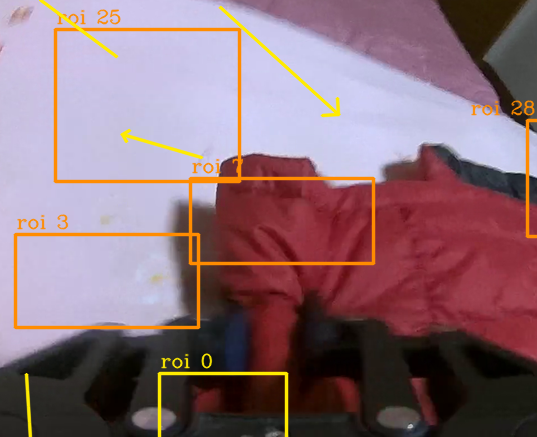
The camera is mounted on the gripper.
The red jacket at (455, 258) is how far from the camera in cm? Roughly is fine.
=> 17
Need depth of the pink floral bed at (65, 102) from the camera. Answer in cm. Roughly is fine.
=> 17
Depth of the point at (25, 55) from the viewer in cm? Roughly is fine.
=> 17
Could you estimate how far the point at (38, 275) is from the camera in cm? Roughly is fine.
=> 12
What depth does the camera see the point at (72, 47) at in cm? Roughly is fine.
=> 19
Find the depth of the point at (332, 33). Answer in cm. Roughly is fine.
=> 90
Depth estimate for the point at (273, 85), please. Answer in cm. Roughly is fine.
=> 24
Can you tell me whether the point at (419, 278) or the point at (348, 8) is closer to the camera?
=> point at (419, 278)
